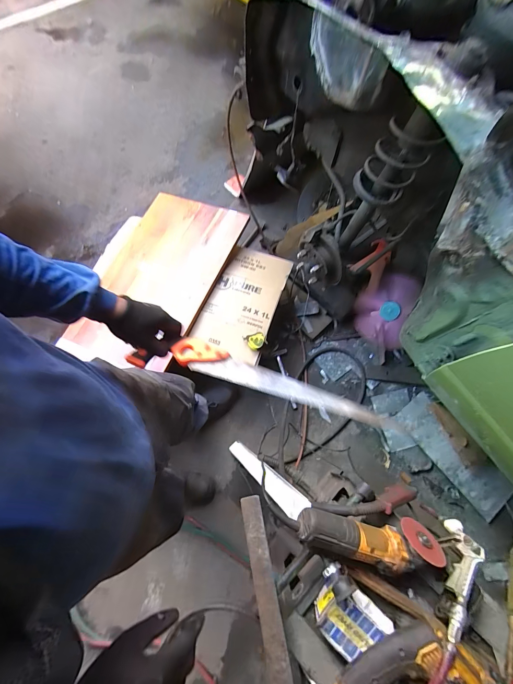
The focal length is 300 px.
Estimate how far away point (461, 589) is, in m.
0.525
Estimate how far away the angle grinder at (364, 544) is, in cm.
54.0
